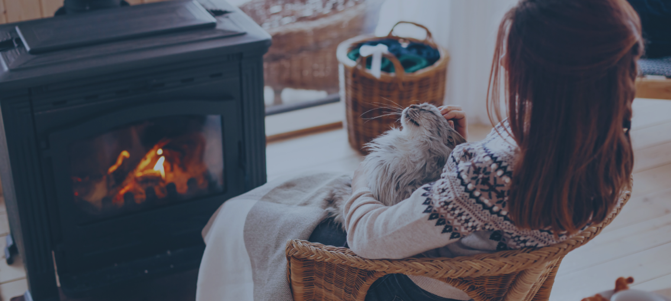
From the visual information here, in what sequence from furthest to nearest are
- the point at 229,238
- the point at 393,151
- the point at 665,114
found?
the point at 665,114, the point at 229,238, the point at 393,151

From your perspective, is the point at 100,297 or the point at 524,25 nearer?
the point at 524,25

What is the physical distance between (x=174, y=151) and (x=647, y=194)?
5.92 feet

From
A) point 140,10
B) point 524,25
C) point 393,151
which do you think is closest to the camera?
point 524,25

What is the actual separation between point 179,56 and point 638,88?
1571 mm

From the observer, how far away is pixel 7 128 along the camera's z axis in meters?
1.24

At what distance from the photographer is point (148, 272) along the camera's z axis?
157 centimetres

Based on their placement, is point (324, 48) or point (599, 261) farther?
point (324, 48)

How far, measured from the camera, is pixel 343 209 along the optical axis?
1.07 meters

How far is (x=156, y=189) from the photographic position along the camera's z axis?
61.6 inches

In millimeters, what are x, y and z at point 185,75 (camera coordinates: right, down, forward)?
(-405, -202, 1412)

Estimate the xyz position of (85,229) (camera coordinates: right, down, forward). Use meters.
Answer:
(-0.69, 0.22, 1.45)

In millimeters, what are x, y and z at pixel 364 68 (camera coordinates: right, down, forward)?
(118, -337, 2139)

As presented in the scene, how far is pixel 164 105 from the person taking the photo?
1.40 metres

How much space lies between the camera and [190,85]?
1433 mm

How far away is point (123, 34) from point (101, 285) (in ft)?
2.34

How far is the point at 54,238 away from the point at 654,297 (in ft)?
4.87

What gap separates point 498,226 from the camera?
87 centimetres

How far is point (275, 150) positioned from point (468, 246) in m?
1.55

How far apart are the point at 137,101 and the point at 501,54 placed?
0.95 metres

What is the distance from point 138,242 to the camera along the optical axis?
1586mm

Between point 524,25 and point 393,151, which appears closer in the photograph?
point 524,25

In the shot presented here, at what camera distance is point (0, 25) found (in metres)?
1.47
